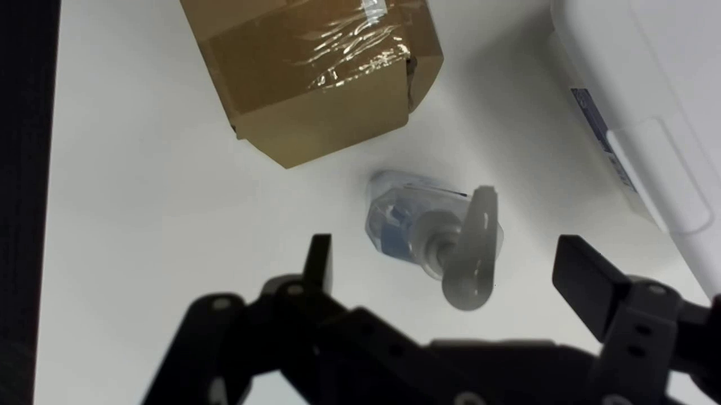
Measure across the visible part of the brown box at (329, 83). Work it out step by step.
Physical size ~ 13.7 cm
Edge pixels: (214, 83), (432, 83)
Apparent size = 432 - 214 = 218 px
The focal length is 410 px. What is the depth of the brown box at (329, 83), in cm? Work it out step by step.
Depth = focal length * physical size / apparent size = 410 * 13.7 / 218 = 25.8 cm
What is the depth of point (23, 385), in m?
1.19
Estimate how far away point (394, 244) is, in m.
0.24
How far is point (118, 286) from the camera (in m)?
0.32
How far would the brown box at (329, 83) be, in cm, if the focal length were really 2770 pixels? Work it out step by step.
Depth = focal length * physical size / apparent size = 2770 * 13.7 / 218 = 174.1 cm
